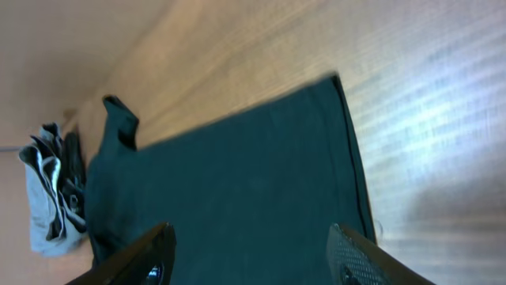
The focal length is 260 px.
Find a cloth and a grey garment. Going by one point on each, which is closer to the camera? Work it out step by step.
Cloth: pixel (254, 180), depth ≈ 28.9 cm
Grey garment: pixel (57, 225), depth ≈ 58.2 cm
Depths: 28.9 < 58.2
Closer to the camera: cloth
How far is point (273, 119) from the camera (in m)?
0.273
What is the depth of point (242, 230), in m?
0.298
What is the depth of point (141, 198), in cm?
45.0
